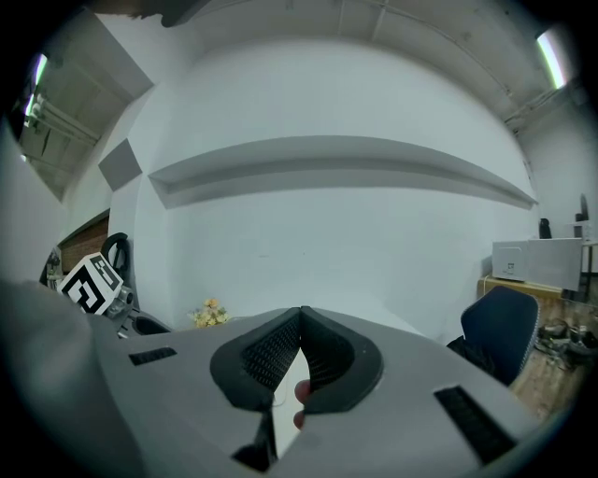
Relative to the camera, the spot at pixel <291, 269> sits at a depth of 581 mm.
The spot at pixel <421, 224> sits 585 mm from the camera.
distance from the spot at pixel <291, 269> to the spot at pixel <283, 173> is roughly 428 mm
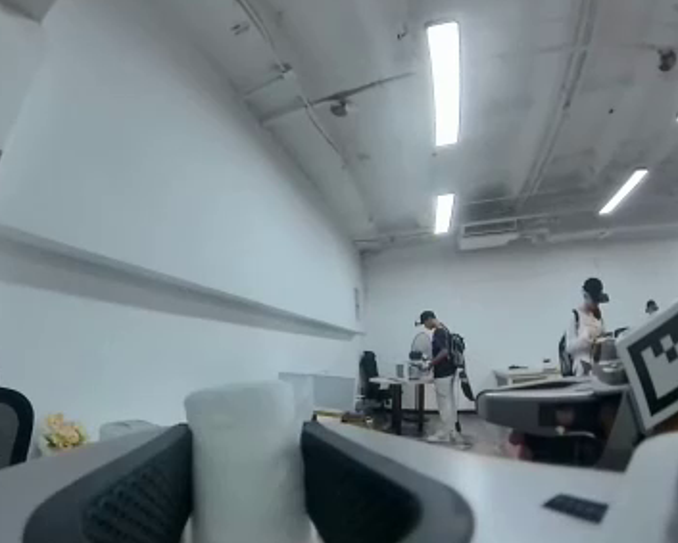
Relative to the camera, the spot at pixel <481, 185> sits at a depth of 4108 mm.
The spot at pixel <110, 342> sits 916 mm from the camera.
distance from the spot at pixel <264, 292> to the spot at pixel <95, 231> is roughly 1258 mm
